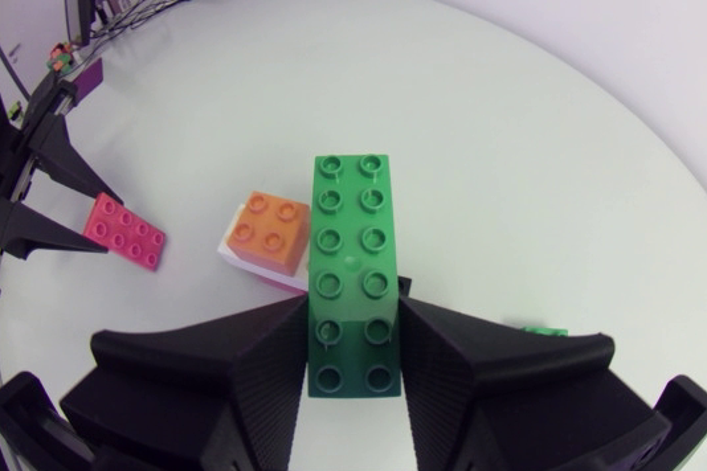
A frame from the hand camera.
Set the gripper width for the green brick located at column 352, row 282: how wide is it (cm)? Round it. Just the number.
3
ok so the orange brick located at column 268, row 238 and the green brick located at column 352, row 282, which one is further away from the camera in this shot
orange brick
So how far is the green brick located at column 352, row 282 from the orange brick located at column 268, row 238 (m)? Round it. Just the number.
0.05
